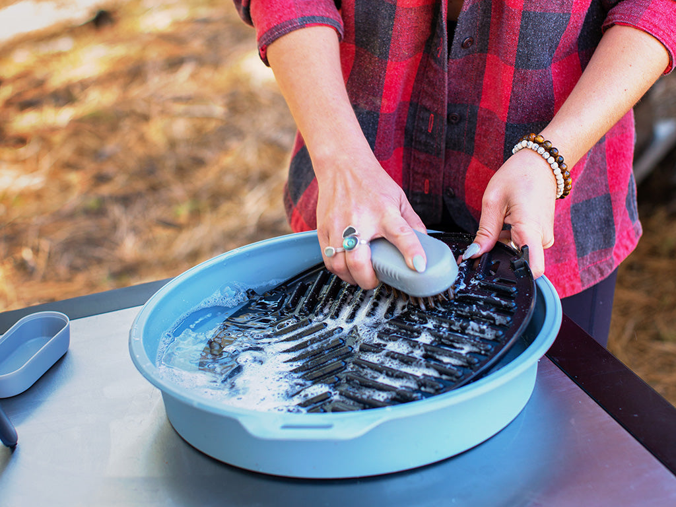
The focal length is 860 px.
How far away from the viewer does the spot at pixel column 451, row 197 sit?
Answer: ~1030mm
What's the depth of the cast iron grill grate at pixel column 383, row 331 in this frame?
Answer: ~789mm
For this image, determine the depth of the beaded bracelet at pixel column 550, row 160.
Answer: ~868mm
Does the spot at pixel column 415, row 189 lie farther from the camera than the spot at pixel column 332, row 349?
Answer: Yes
